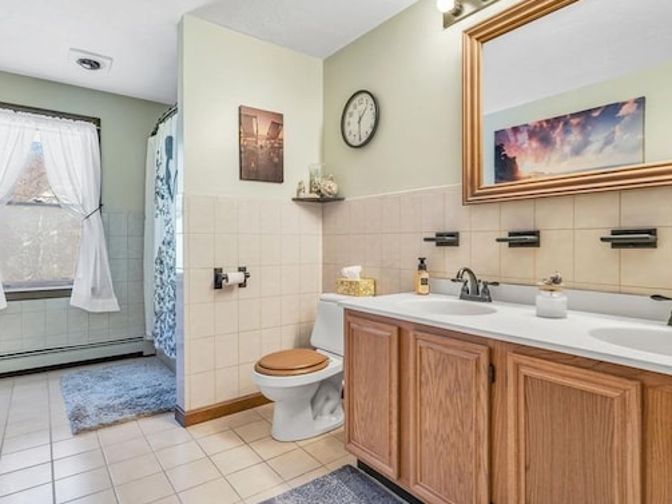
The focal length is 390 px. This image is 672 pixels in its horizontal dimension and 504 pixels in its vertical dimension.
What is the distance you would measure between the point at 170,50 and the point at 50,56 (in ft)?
2.99

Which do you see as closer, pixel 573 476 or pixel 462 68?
pixel 573 476

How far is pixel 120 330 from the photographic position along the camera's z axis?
11.7 ft

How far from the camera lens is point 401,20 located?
2.22 meters

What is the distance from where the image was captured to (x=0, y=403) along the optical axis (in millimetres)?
2624

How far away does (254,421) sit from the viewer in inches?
93.0

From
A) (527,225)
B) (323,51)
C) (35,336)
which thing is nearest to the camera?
(527,225)

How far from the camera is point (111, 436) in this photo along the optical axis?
2.18m

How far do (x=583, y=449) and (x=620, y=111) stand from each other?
1.15 metres

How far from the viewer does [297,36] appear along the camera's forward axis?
8.24ft

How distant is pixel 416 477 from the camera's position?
1.49 meters

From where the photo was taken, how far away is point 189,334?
2312mm

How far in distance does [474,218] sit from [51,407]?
2.90 m

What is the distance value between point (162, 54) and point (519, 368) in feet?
9.79

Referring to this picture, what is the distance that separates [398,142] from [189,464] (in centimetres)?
203

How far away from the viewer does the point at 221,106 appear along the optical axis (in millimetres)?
2405

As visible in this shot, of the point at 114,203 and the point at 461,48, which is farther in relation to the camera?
the point at 114,203

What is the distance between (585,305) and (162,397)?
261 cm

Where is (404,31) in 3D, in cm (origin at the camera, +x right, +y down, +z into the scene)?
(39, -127, 221)

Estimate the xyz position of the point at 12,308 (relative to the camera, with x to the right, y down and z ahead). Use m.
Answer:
(-2.59, 0.45, 3.10)

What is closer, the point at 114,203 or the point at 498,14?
the point at 498,14

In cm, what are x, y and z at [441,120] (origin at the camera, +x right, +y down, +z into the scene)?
(55, -68, 200)

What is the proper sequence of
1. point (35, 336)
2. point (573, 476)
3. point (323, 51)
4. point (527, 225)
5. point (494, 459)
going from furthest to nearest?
1. point (35, 336)
2. point (323, 51)
3. point (527, 225)
4. point (494, 459)
5. point (573, 476)
